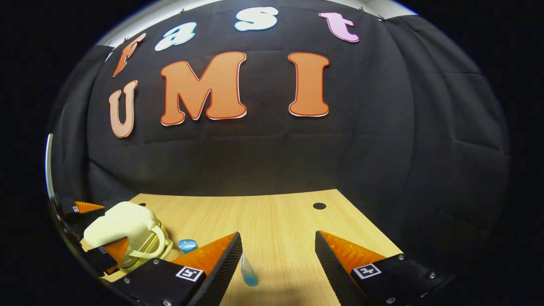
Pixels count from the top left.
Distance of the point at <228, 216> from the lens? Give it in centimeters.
54.4
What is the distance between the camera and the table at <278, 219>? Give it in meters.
0.523
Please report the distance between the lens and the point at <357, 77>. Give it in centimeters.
56.6
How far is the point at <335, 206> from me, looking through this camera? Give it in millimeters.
583
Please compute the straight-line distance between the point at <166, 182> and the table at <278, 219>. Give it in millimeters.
570
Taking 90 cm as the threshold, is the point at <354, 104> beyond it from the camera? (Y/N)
N.
